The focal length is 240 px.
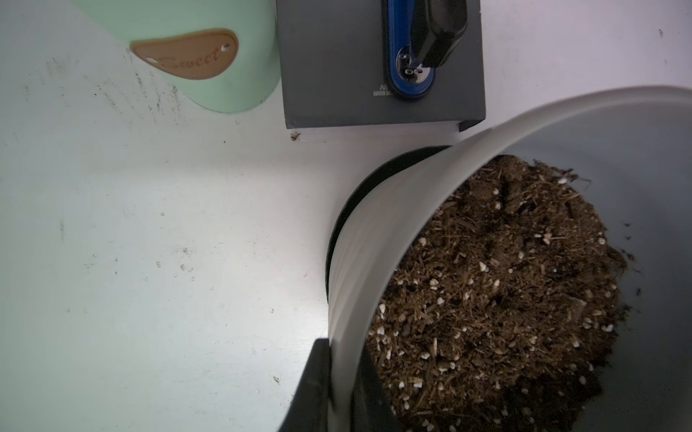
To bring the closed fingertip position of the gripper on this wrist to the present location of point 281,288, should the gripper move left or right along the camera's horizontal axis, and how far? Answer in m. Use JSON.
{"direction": "left", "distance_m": 0.059}

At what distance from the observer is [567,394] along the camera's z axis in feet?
0.48

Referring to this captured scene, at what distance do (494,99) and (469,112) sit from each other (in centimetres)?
7.1

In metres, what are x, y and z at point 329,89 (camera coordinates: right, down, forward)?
(-0.010, -0.093, 0.195)

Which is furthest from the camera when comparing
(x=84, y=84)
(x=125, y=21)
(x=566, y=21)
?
(x=566, y=21)

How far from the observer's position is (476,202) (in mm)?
144

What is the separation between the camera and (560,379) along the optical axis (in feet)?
0.48

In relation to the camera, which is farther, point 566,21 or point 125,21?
point 566,21

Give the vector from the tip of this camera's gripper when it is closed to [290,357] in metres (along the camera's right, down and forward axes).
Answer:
(-0.051, 0.084, 0.146)

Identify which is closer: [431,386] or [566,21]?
[431,386]

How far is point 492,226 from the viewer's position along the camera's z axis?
0.14m

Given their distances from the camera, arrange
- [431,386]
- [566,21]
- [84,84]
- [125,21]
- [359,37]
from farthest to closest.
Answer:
1. [566,21]
2. [84,84]
3. [359,37]
4. [431,386]
5. [125,21]

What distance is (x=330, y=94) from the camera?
19.5 cm

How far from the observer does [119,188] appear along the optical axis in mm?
223

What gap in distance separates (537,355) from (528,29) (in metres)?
0.29

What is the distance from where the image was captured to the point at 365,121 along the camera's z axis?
0.653 ft

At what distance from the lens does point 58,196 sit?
0.718 feet

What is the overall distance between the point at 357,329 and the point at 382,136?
20.4 cm

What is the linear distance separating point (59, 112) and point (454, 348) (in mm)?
365

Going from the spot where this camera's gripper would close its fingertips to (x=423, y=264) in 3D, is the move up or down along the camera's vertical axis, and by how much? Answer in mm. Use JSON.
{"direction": "up", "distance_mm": 22}

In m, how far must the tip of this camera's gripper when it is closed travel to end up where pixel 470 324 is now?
0.09

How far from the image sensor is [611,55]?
0.853 feet

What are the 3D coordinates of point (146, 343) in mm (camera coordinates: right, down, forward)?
(-186, 116, 229)

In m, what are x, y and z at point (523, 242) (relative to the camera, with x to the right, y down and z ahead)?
(0.110, 0.016, 0.146)

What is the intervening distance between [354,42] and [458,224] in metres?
0.16

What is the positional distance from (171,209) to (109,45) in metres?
0.15

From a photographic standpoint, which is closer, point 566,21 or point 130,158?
point 130,158
